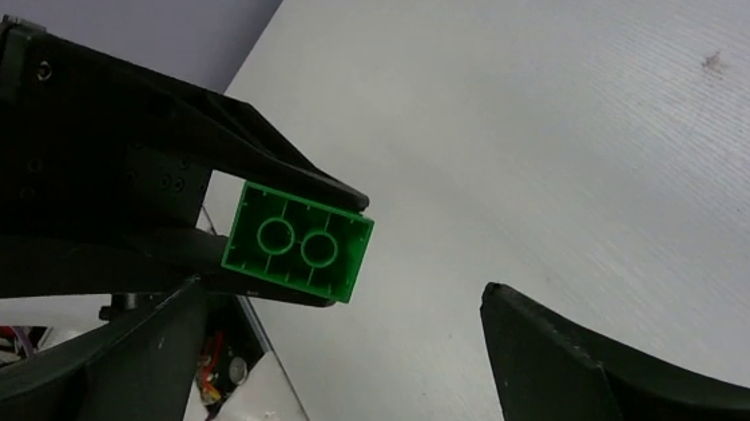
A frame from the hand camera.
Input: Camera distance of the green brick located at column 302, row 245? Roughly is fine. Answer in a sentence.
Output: In this image, the depth of the green brick located at column 302, row 245 is roughly 19 centimeters.
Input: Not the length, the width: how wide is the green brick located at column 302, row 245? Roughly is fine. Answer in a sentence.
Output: The physical width of the green brick located at column 302, row 245 comes out to 3 centimeters.
